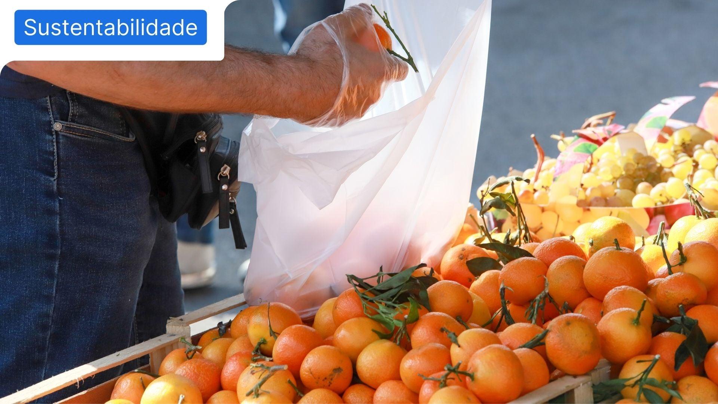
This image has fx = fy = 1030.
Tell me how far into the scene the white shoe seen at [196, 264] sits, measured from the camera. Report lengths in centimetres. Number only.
210.9
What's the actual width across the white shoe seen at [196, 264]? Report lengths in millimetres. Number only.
93
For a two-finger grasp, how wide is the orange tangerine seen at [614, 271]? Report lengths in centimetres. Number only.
6.7
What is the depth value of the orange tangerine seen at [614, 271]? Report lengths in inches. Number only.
38.5
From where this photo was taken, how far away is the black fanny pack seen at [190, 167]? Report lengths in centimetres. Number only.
114.2
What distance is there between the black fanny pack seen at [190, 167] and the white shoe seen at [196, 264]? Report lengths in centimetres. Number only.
99.2
